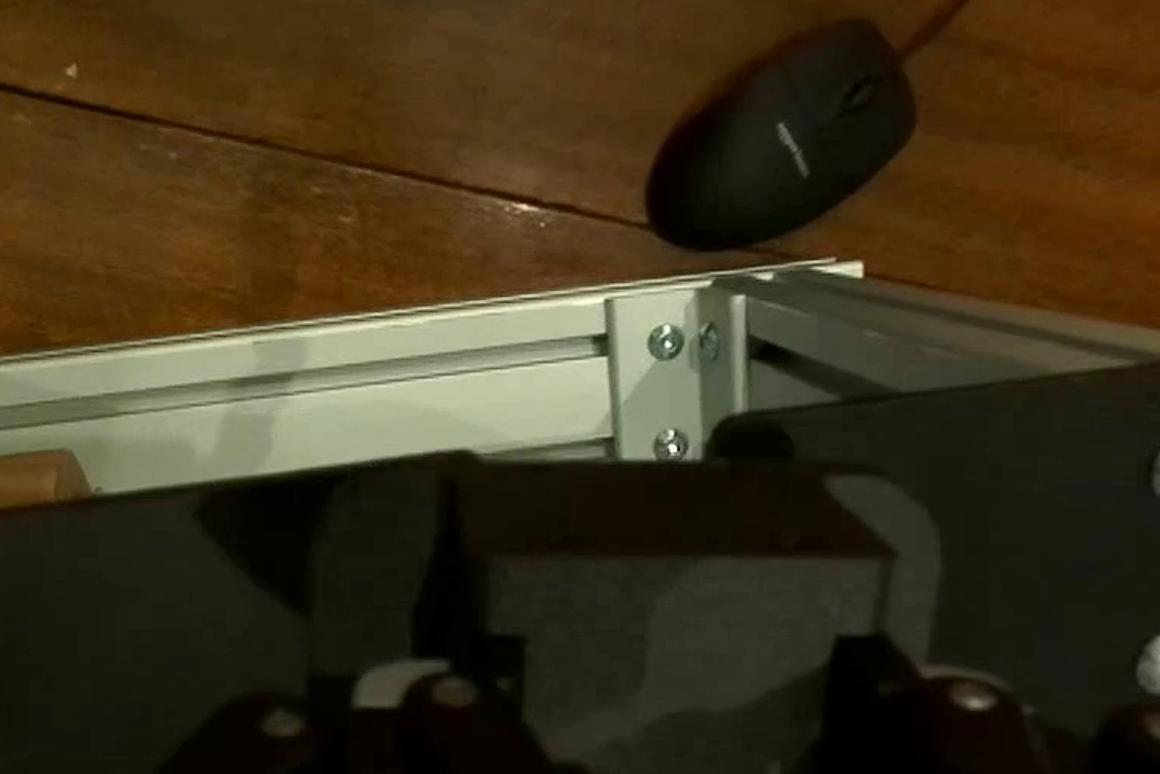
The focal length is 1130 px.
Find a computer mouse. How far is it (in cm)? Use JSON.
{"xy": [782, 146], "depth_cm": 42.4}
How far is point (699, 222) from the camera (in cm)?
44.5
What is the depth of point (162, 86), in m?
0.427
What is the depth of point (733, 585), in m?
0.143
